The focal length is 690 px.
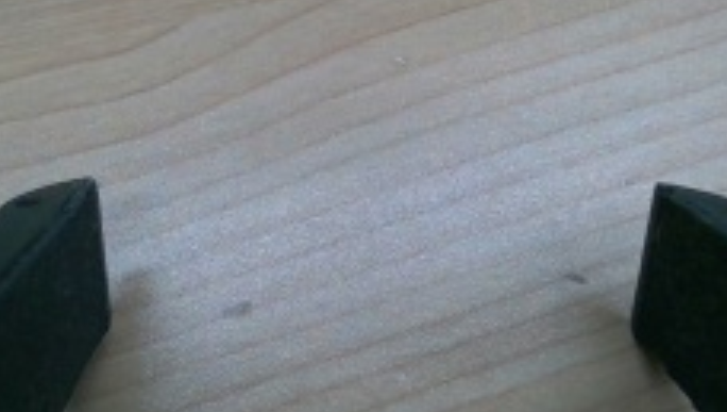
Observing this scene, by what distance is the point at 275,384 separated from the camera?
10.3cm

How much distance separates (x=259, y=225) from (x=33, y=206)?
0.136ft

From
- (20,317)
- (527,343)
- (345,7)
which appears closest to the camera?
(20,317)

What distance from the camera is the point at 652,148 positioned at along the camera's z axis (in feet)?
0.41

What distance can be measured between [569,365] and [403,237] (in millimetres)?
32

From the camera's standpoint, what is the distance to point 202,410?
10.1 cm

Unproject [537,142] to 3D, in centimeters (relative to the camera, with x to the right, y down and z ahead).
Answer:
(3.0, -1.1, 12.4)

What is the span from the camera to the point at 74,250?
0.08 meters

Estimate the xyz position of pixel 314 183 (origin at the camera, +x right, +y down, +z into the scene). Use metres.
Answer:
(-0.009, -0.004, 0.117)

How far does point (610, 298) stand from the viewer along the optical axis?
0.373 ft

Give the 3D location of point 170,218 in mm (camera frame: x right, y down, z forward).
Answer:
(-32, 2, 112)

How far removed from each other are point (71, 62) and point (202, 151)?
0.03 meters

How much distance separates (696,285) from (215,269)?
0.221 feet

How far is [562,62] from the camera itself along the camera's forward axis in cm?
13.2

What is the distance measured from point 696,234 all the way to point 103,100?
3.75 inches

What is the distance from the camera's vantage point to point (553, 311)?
11.2cm

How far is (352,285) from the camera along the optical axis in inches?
4.35

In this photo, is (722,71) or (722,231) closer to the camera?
(722,231)

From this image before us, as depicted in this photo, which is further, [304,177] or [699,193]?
[304,177]

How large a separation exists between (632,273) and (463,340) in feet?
0.10

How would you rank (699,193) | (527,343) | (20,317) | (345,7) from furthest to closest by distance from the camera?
(345,7) > (527,343) > (699,193) > (20,317)

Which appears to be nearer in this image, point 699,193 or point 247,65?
point 699,193

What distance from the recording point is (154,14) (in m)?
0.13
